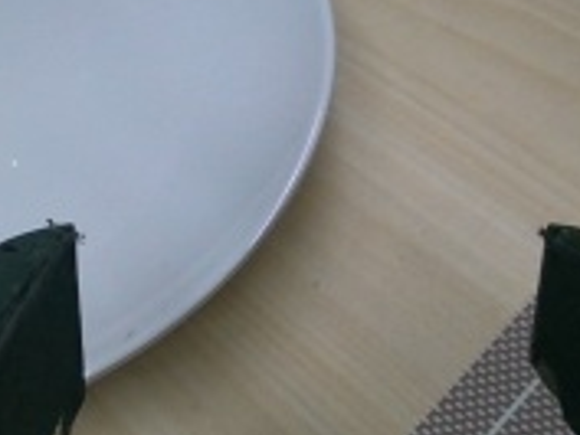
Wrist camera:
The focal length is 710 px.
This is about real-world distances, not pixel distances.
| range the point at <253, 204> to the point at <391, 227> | 3.9 centimeters |
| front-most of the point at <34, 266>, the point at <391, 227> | the point at <34, 266> |
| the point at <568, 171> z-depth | 18.6 centimeters |
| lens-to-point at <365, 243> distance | 17.9 centimeters |
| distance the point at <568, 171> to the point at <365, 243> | 5.6 centimeters |
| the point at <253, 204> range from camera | 16.3 centimeters |
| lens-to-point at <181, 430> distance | 15.8 centimeters |
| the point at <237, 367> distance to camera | 16.5 centimeters |
